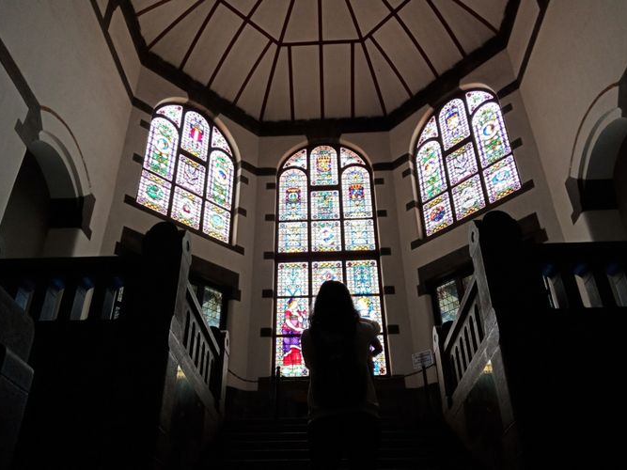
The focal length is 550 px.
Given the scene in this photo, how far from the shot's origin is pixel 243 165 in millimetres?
11144

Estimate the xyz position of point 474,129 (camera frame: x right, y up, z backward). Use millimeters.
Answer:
(2954, 1945, -10213)

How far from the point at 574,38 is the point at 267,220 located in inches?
235

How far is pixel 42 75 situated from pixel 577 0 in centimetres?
702

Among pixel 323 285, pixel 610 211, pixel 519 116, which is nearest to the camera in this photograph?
pixel 323 285

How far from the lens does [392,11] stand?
10.5 metres

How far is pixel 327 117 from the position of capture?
12.0 m

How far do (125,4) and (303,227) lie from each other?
5.08 metres

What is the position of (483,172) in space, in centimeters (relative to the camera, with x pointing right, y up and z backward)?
(296, 109, -967)

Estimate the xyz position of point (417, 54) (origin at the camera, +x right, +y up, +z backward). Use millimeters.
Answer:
(2075, 3585, -11024)

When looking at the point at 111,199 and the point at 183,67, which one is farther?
the point at 183,67

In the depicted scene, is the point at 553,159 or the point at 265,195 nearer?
the point at 553,159

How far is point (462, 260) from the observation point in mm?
9065

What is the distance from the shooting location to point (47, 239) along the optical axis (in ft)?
25.0

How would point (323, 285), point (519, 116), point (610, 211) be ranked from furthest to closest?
point (519, 116)
point (610, 211)
point (323, 285)

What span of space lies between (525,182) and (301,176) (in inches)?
177

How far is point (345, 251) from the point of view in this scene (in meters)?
10.4

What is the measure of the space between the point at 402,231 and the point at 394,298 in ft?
4.51

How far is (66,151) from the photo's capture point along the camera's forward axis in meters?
7.32

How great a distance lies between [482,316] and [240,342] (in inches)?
242

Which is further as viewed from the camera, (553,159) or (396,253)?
(396,253)

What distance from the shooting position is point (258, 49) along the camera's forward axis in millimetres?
11113

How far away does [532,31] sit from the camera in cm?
900
